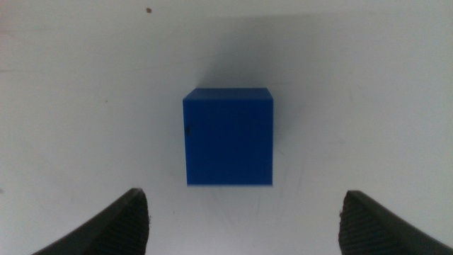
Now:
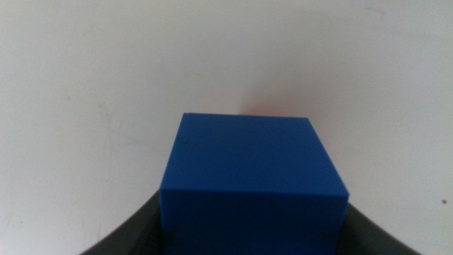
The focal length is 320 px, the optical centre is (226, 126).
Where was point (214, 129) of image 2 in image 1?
moved
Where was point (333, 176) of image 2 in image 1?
on the gripper
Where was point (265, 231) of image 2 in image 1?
moved
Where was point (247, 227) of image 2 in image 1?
moved
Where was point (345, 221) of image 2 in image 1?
on the gripper
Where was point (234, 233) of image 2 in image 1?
moved
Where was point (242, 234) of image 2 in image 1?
moved
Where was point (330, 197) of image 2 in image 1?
on the gripper
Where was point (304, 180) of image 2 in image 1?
on the gripper
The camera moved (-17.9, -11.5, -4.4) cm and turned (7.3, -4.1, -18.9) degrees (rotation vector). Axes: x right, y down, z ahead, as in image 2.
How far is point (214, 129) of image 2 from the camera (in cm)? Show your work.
In image 1: it moved, so can't triangulate
Estimated depth ~ 10.8 cm
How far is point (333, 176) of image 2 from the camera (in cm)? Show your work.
In image 1: it moves with the camera, so can't triangulate
Estimated depth ~ 9.6 cm
